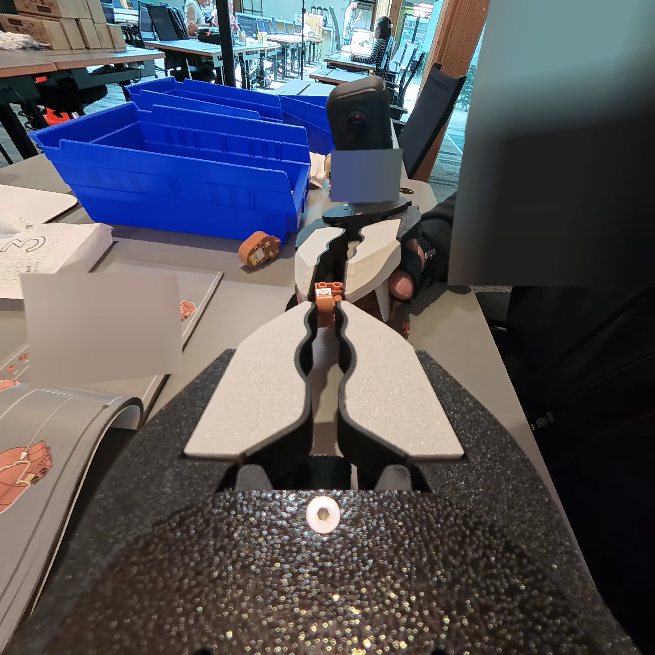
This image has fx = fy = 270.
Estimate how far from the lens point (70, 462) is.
Roughly 155 mm.
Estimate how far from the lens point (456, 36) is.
Roughly 1229 mm.
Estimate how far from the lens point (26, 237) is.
Roughly 294 mm.
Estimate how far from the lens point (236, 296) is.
Roughly 311 mm.
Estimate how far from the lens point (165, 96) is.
Roughly 568 mm.
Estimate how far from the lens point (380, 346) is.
Roughly 97 mm.
